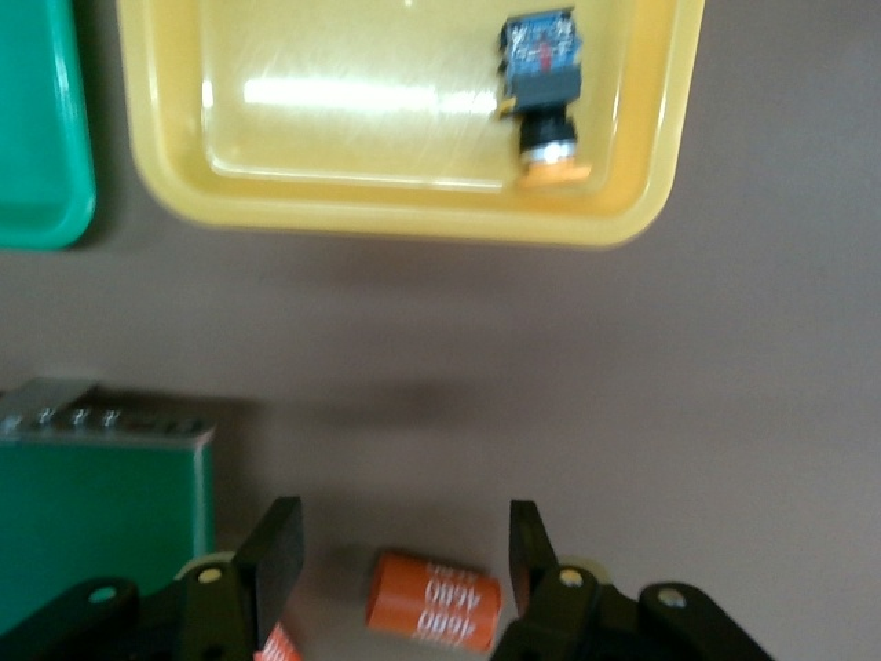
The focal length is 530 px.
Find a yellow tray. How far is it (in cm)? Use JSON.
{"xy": [322, 116], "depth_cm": 27.5}
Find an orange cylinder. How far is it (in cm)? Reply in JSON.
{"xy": [423, 599], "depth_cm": 32.3}
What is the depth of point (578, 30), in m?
0.274
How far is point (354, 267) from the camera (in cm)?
29.8
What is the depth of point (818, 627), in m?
0.397
